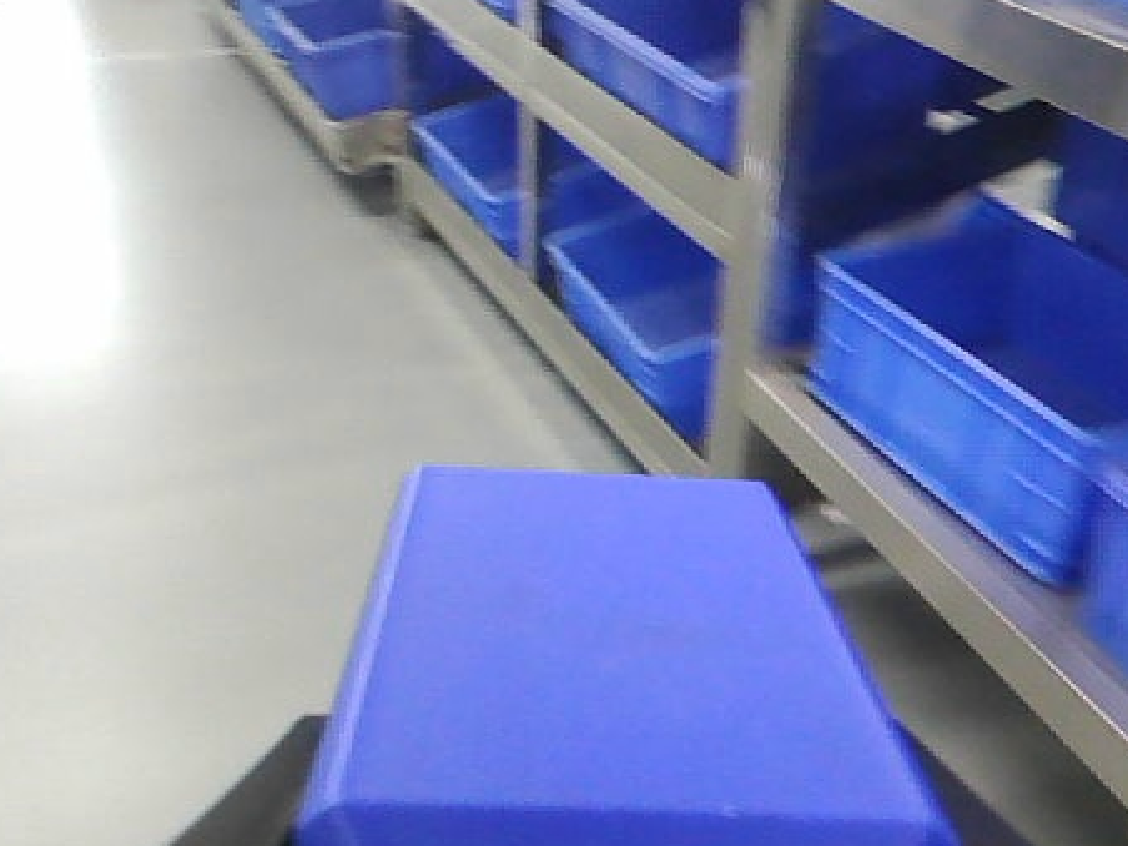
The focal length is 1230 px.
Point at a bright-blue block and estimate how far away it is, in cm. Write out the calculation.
Position in the image: (622, 839)
Opposite edges: (305, 803), (934, 803)
Apparent size = 934 - 305 = 629 px
Real size ≈ 4.6 cm
Distance = focal length × real size / apparent size = 1230 × 4.6 / 629 = 9.0 cm
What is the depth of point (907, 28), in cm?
107.7
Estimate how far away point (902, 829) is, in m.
0.09
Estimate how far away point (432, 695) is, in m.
0.10
